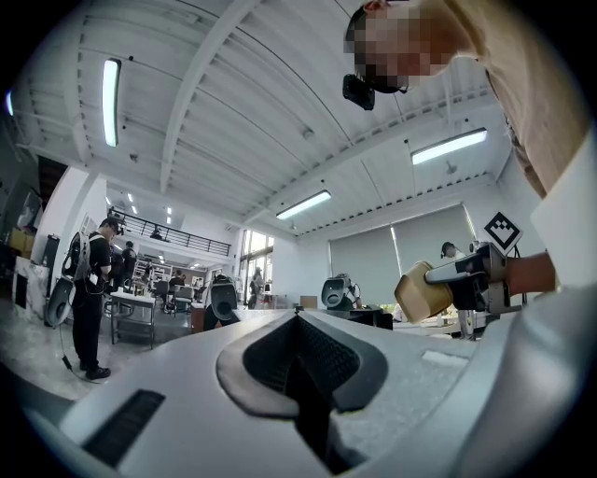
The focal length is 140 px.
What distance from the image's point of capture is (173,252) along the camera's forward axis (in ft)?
13.342

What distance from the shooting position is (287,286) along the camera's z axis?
14.521 feet

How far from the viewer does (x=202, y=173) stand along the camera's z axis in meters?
2.000

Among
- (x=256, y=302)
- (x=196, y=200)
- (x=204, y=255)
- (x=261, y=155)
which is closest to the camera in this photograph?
(x=261, y=155)

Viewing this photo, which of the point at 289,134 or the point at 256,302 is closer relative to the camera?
the point at 289,134

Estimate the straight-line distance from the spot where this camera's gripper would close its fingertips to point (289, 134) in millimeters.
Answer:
1980

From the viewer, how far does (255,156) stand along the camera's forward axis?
1.815 metres

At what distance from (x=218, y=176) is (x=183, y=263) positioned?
428.7 centimetres

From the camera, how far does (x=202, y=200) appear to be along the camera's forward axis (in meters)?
2.636

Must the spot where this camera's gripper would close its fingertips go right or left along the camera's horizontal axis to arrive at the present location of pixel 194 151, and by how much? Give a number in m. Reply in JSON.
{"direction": "left", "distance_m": 1.514}

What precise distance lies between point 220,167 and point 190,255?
377.2 cm

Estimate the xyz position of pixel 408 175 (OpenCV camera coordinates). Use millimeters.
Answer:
(1951, -1168, 1990)

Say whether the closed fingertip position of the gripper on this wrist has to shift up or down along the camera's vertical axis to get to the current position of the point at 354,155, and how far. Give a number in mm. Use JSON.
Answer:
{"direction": "up", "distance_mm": 1172}

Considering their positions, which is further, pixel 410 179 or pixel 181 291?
pixel 181 291

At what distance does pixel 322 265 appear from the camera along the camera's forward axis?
12.589 ft

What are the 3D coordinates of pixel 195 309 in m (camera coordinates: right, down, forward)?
(-1.842, 1.236, 2.052)

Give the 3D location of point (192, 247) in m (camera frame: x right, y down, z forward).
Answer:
(-3.665, 0.247, 4.231)

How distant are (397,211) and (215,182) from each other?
12.529 ft

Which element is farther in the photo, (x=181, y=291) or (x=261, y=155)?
(x=181, y=291)

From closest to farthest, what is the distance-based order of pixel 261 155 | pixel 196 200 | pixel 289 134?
pixel 289 134, pixel 261 155, pixel 196 200

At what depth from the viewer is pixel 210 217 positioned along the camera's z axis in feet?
9.426

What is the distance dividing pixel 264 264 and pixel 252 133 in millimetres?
4101

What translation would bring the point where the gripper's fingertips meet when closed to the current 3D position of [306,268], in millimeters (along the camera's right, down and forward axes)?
(241, 773, 4035)

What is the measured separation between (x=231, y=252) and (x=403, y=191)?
5329 millimetres

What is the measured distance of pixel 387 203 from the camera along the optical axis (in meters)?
2.849

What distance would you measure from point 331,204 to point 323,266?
1.714 meters

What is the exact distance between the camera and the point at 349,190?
8.343 ft
